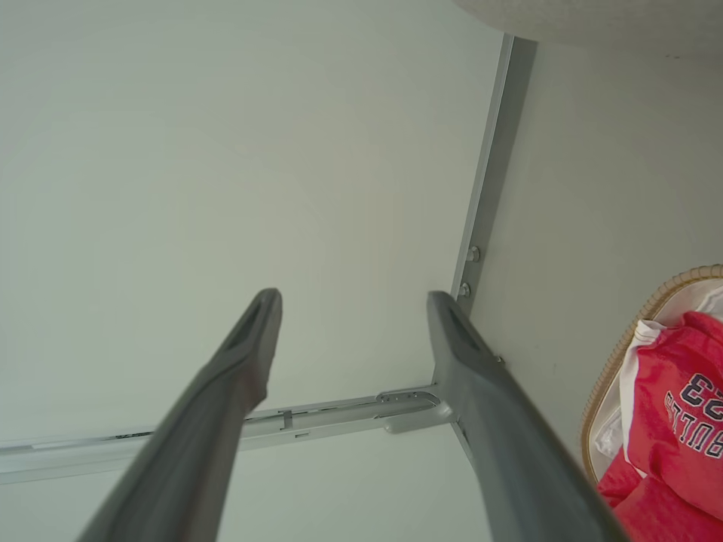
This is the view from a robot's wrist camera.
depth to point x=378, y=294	79.7 centimeters.
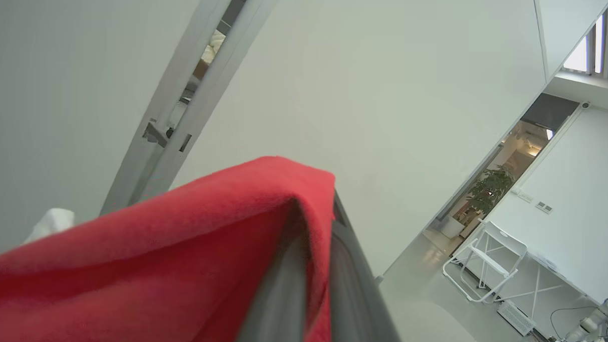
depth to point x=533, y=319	223.1 centimeters.
